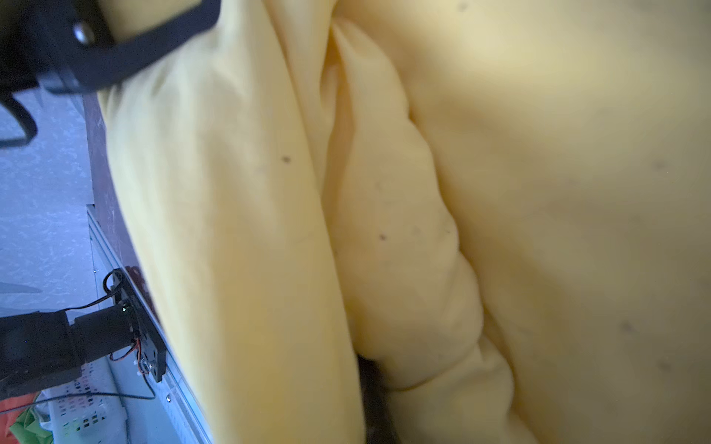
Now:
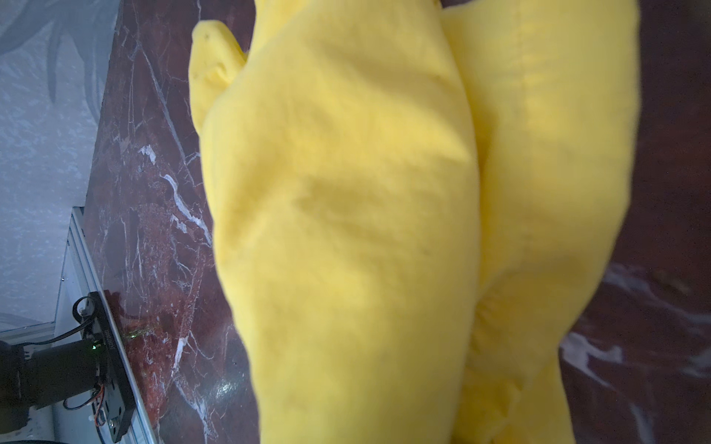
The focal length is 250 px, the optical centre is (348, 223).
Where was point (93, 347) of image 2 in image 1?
[124, 309]
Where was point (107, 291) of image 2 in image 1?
[127, 267]
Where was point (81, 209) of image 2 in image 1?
[93, 206]
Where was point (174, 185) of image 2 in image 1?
hidden
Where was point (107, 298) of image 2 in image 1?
[129, 272]
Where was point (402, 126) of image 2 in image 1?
out of view
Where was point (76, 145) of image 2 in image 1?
[73, 145]
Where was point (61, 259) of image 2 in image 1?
[90, 256]
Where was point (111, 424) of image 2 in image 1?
[152, 368]
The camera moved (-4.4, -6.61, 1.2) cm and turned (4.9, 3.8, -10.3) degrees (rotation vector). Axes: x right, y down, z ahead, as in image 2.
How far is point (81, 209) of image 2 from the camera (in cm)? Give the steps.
Match in image 1: (93, 206)
Lens distortion: small
With the camera's turn undone = (93, 206) rotated by (-4.9, -3.8, 10.3) degrees = (66, 177)
Shift in y = 177 - 209 = -32 px
Pixels from centre = 177 - 223 = -46 px
Depth = (focal length * move down - pixels from centre * move ahead) / shift = (250 * (-6.61) - (-46) * 1.2) / (-32) = (-1652.5 - (-55.2)) / (-32) = -1597.3 / (-32) = 49.9 cm
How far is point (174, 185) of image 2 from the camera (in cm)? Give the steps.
Match in image 1: hidden, so can't triangulate
Depth ≈ 25.5 cm
